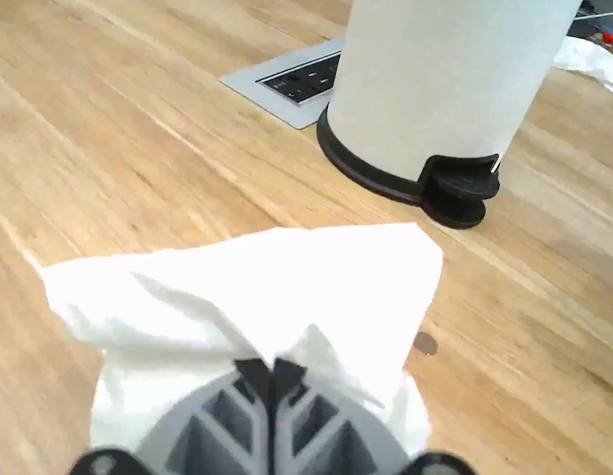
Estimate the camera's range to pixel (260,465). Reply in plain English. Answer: It's roughly 7.9 cm from the lens.
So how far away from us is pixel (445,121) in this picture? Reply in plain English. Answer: Maybe 36.5 cm.
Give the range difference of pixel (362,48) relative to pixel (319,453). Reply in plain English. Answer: 29.1 cm farther.
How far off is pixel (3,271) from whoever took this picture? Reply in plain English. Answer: 28.8 cm from the camera.
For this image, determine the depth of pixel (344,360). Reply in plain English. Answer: That's 11.5 cm.
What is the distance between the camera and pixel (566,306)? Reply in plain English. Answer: 36.4 cm or so.
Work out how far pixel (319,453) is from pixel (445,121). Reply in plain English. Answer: It's about 32.7 cm.
